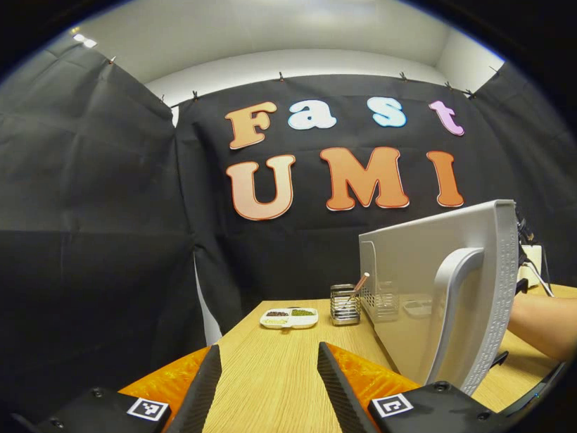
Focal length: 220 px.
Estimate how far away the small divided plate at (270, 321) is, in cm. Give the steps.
Physical span ~ 16.2 cm
Opposite edges: (260, 318), (317, 318)
Apparent span = 317 - 260 = 57 px
Depth = focal length * physical span / apparent span = 220 * 16.2 / 57 = 62.5 cm
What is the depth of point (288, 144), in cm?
91.2
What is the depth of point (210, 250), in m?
1.046
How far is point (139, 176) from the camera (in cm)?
77.0
